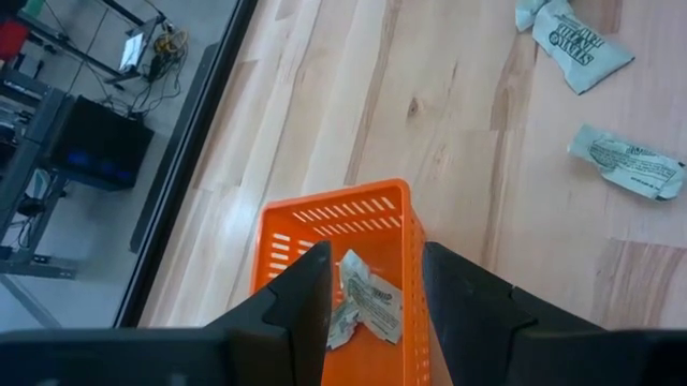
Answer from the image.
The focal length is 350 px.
Input: What's the length of the vector from the spot at pixel [206, 197] to the orange bin at [281, 227] (m)? A rough figure will do.
Output: 0.2 m
Input: how far is the spot at pixel [144, 181] from the spot at pixel [128, 193] in real life
a. 0.3 m b. 0.4 m c. 0.1 m d. 0.2 m
Output: d
Input: Let me know the depth of the spot at pixel [29, 21].
a. 1.3 m b. 2.7 m
Output: b
Input: nearer the camera? the spot at pixel [128, 193] or the orange bin at [281, 227]
a. the spot at pixel [128, 193] b. the orange bin at [281, 227]
Output: b
